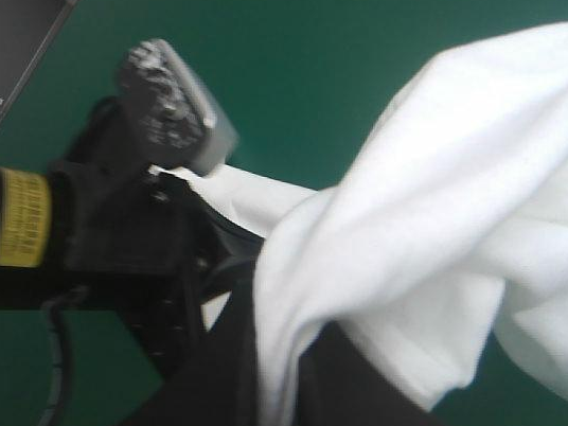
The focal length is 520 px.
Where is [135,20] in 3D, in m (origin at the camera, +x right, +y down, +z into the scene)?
(-0.172, -0.223, 0.591)

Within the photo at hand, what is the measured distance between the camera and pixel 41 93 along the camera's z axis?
646mm

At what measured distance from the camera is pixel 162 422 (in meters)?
0.069

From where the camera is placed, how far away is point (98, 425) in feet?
1.366

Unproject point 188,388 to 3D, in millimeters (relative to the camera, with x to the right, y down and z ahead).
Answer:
(-14, 26, 78)

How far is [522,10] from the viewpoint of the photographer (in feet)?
1.156

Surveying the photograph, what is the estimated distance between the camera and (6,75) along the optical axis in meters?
1.800

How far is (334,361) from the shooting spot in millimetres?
86

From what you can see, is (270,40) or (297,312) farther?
(270,40)

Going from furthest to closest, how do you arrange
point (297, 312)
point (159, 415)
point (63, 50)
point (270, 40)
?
point (63, 50) > point (270, 40) > point (297, 312) > point (159, 415)

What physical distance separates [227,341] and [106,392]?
0.376 meters

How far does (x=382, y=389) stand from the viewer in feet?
0.256

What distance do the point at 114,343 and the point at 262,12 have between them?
1.061 feet

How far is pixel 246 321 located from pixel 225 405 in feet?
0.086

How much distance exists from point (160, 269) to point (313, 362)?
177 millimetres

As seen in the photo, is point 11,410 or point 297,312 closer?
point 297,312

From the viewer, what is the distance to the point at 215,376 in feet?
0.265
